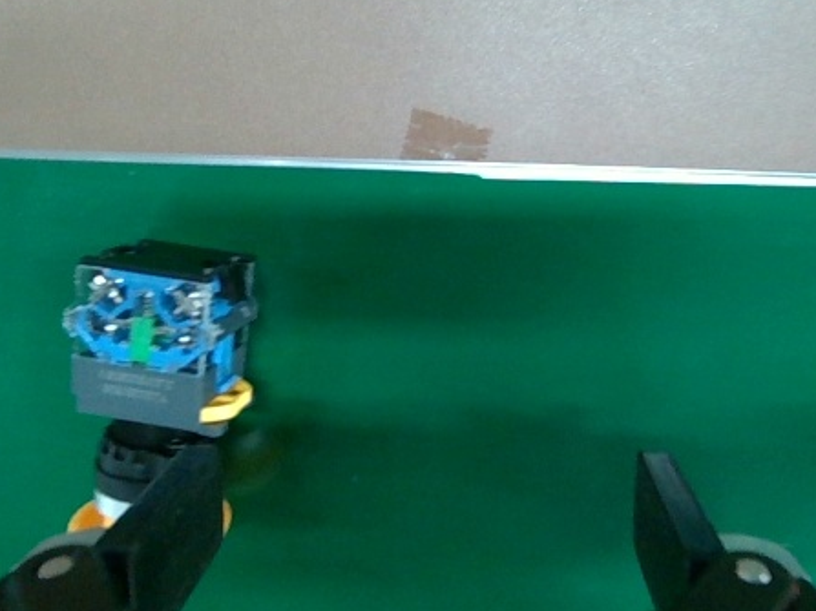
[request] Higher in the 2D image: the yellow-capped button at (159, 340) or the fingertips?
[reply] the yellow-capped button at (159, 340)
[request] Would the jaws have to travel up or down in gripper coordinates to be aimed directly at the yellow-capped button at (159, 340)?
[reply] up
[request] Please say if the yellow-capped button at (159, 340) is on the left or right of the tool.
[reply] left
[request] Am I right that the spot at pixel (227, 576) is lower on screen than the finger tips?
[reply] yes
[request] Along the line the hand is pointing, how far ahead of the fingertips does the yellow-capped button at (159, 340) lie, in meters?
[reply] 0.011
